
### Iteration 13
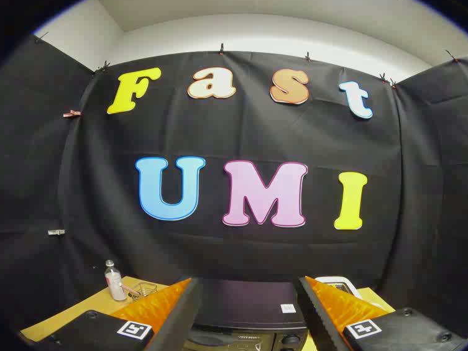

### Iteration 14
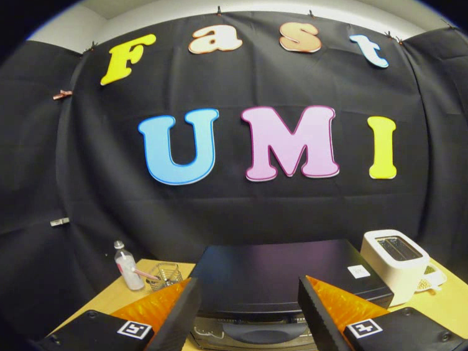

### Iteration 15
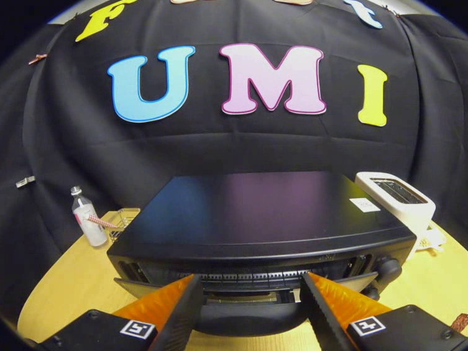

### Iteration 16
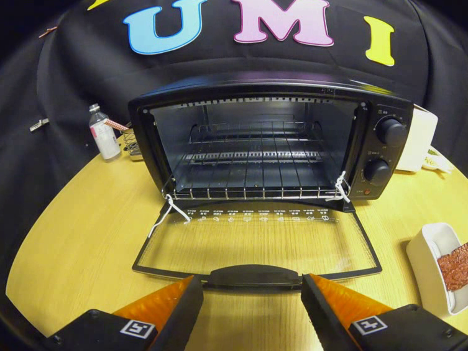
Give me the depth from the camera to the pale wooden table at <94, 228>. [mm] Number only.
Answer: 302
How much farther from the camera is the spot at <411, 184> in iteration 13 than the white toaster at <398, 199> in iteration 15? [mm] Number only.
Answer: 499
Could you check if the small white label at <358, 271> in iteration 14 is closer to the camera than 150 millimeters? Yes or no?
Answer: No
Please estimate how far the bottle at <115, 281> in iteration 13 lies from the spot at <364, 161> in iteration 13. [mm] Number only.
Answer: 1246
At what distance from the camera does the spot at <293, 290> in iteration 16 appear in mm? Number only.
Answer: 178
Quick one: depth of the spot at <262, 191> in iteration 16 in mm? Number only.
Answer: 266
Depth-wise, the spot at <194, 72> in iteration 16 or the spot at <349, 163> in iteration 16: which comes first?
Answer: spot at <349, 163> in iteration 16
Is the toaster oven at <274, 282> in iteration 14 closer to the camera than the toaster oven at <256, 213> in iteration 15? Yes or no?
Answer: No
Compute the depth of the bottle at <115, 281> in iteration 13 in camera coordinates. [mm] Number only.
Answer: 531
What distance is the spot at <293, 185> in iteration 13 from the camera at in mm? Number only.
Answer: 858
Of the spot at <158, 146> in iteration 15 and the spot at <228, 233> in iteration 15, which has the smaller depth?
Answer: spot at <228, 233> in iteration 15
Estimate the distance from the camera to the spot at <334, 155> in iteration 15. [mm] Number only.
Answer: 687
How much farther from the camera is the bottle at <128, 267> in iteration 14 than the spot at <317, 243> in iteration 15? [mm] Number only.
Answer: 320
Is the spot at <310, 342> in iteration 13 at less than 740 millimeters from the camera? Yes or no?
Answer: Yes
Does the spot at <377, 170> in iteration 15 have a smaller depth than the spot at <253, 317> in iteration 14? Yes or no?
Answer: No
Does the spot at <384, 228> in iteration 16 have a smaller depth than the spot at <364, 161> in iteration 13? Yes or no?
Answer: Yes
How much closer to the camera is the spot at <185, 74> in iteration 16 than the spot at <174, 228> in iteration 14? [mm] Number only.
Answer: 130
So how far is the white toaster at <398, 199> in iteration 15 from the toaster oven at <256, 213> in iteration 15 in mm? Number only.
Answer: 301
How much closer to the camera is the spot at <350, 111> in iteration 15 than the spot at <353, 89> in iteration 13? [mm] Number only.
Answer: 283
